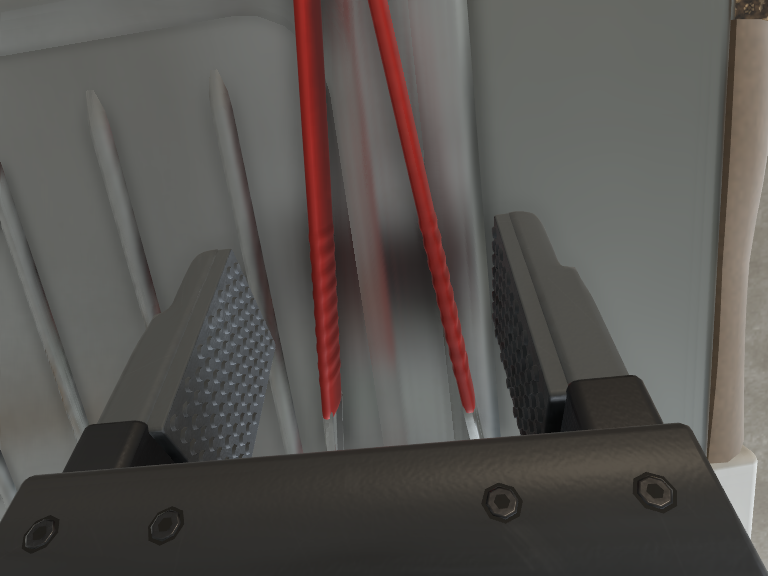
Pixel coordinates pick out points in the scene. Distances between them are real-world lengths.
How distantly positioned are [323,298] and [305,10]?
81 mm

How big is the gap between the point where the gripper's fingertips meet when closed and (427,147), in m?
0.056

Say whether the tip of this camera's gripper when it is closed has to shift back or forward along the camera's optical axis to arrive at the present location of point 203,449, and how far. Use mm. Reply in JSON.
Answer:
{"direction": "back", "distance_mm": 35}

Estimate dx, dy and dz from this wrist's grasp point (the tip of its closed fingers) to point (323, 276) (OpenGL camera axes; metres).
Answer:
(-0.016, 0.003, -0.020)

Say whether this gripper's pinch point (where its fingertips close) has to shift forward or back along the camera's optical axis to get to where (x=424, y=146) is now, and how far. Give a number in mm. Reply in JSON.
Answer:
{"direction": "forward", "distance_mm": 28}

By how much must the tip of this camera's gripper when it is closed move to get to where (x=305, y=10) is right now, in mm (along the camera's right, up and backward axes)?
(-18, 74, 2)

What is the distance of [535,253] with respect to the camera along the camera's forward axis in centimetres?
10.2

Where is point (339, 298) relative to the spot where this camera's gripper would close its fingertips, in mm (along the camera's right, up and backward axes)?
(-14, -4, -51)

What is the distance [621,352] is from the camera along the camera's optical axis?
7.12 inches

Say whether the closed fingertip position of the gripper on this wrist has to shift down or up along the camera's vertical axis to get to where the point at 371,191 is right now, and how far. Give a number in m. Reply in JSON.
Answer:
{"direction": "up", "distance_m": 0.033}

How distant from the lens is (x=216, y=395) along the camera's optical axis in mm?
103

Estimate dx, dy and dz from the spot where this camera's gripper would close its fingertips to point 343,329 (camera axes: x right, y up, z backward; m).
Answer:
(-0.012, -0.016, -0.055)

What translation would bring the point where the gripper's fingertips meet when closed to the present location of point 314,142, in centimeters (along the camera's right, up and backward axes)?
(-1.7, 4.2, -0.8)

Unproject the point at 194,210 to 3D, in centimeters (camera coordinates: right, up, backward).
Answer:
(-6.9, 2.8, -17.7)

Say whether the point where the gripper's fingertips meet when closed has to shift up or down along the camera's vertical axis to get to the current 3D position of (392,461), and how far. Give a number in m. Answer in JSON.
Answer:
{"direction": "down", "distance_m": 0.024}

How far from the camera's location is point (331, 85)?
6.33 inches

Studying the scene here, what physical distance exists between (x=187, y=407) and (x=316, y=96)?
93 millimetres

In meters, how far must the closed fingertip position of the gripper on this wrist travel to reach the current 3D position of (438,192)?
0.049

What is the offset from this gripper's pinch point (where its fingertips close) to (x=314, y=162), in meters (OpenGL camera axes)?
(-0.017, 0.036, -0.009)

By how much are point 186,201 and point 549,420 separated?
0.148m
